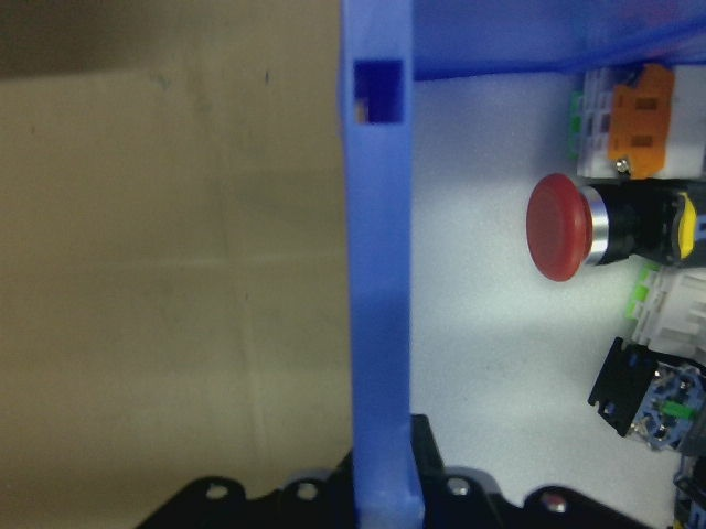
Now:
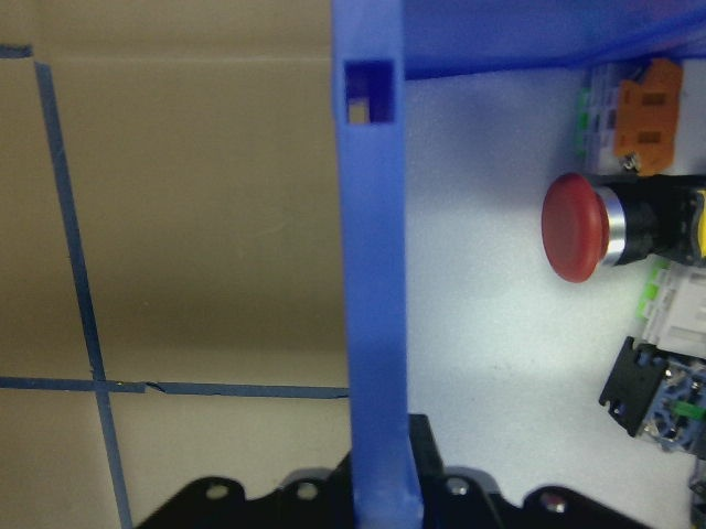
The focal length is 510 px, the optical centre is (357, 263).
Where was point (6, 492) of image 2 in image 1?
out of view
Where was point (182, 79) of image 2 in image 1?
out of view
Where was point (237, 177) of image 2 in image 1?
[51, 384]
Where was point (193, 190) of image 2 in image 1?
[11, 397]
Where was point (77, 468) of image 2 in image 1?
out of view
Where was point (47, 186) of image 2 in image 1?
out of view
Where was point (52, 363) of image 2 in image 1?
out of view
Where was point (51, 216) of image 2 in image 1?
out of view
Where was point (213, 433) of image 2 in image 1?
out of view
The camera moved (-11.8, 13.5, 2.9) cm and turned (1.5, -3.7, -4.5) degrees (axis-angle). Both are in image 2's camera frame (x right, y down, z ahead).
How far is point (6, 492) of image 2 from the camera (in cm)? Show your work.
Same point in image 1: out of view, so can't triangulate
Estimated depth ≈ 42.7 cm
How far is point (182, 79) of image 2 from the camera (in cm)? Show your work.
Same point in image 1: out of view, so can't triangulate
Estimated depth ≈ 32.1 cm
